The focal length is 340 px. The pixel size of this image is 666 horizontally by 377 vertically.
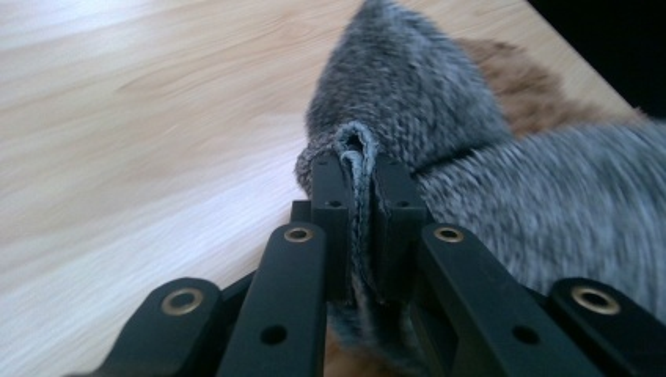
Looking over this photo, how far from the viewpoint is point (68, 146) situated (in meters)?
0.179

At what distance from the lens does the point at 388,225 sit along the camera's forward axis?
3.21 inches

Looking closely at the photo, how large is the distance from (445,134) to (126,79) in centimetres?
19.4

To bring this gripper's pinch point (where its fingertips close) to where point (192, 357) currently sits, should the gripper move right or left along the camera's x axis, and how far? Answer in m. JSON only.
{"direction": "left", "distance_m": 0.026}

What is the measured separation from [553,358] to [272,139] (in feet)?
0.648

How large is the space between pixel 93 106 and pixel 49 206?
2.44 inches

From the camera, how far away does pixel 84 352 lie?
0.481ft

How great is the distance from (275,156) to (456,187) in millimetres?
139

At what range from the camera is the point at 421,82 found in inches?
4.19

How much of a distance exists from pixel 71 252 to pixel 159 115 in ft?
0.288

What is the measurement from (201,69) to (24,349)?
174 mm

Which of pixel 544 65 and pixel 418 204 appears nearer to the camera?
pixel 418 204

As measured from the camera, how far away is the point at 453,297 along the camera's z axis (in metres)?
0.060

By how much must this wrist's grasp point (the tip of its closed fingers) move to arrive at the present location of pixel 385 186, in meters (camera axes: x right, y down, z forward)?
(0.009, 0.004, -0.017)

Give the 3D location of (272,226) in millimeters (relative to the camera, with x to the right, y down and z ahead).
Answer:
(-35, 22, 198)

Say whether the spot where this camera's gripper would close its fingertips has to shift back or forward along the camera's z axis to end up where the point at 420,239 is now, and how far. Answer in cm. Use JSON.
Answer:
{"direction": "back", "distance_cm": 3.1}

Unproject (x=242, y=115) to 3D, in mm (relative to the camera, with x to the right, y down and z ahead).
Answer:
(-59, -48, 222)

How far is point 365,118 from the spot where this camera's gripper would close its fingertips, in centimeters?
2.2

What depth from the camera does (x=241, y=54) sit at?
24.3cm

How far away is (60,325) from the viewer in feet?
0.484

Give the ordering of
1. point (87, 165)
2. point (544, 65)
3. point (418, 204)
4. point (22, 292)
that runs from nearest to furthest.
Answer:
1. point (418, 204)
2. point (22, 292)
3. point (87, 165)
4. point (544, 65)

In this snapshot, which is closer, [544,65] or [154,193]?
[154,193]

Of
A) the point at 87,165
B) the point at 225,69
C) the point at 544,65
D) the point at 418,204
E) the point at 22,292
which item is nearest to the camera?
the point at 418,204

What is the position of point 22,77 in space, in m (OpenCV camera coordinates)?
(-0.170, -0.061, 0.185)

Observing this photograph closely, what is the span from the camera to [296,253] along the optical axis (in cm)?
6.9

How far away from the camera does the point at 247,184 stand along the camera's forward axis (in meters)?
0.204

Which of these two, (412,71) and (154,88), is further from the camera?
(154,88)
